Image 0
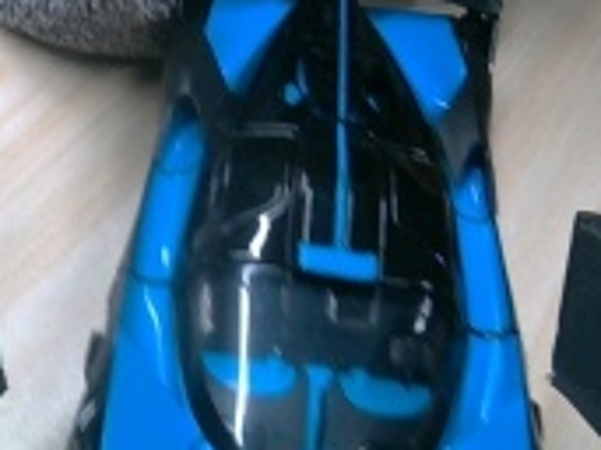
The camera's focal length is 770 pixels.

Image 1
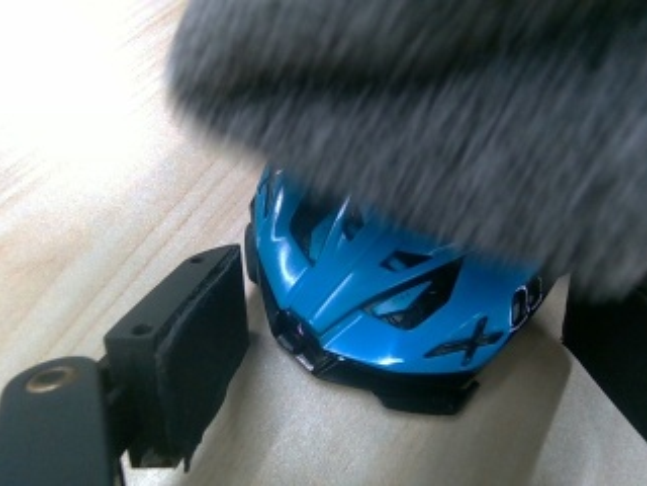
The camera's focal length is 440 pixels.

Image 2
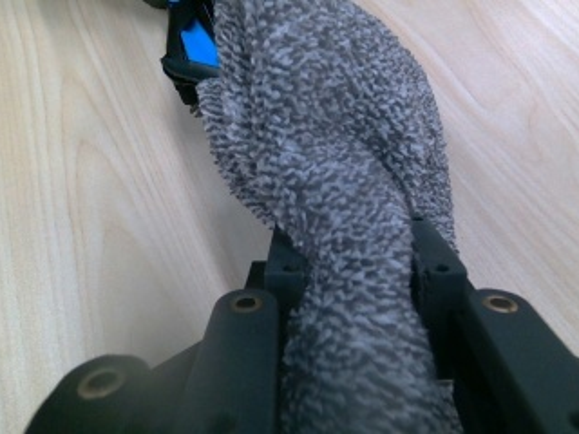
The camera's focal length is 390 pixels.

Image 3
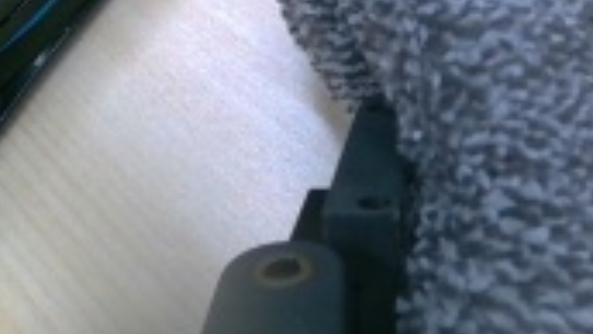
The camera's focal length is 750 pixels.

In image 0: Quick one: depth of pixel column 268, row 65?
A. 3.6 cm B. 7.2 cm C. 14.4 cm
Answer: C
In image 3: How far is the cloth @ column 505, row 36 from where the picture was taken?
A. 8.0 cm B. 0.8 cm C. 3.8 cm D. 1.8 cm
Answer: A
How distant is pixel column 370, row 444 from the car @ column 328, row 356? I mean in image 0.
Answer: 1.3 cm
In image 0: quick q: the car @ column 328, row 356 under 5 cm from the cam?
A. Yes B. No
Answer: B
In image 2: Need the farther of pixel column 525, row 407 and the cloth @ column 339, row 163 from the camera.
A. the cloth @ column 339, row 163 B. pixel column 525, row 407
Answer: A
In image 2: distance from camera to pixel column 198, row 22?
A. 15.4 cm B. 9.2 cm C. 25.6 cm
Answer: A
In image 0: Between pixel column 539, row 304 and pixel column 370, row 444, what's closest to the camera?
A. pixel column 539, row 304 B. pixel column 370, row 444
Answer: B
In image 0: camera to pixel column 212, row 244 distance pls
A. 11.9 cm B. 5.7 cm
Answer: A
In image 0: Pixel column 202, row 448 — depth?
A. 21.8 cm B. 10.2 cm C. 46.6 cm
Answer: B
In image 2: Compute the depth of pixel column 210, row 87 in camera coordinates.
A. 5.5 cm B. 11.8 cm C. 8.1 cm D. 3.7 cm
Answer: B
